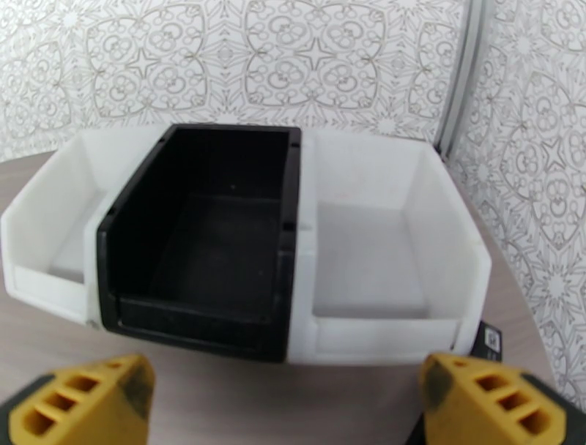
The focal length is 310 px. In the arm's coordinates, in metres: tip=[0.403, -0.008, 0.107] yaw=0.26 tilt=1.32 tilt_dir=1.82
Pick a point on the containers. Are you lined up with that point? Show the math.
Containers: at (220, 241)
Spot straight below the gripper: (292, 425)
Offset right in the picture ≈ -0.060 m
Offset up in the picture ≈ 0.148 m
Picture right, in the arm's axes = (cos(yaw), sin(yaw)) = (cos(0.26), sin(0.26)) = (0.966, 0.257)
Picture up, in the arm's axes = (-sin(yaw), cos(yaw)) = (-0.257, 0.966)
Move = offset right · picture right + offset up · picture up = -0.060 · (0.966, 0.257) + 0.148 · (-0.257, 0.966) = (-0.096, 0.128) m
New position = tip + move = (0.403, -0.008) + (-0.096, 0.128) = (0.307, 0.120) m
Length of the move = √((-0.096)² + 0.128²) = 0.160 m
Lined up (within 0.02 m)? 0.160 ≥ 0.02, so no
